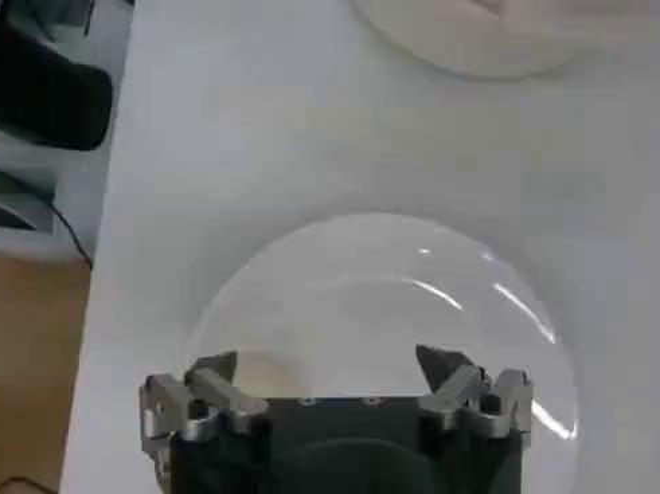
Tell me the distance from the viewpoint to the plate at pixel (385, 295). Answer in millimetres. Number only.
355
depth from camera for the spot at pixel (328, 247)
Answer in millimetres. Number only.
342
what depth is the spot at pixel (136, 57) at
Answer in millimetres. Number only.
363
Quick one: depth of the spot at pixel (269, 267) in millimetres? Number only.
332
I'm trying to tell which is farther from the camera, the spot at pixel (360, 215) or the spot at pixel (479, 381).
spot at pixel (360, 215)
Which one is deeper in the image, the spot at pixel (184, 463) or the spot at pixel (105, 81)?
spot at pixel (105, 81)
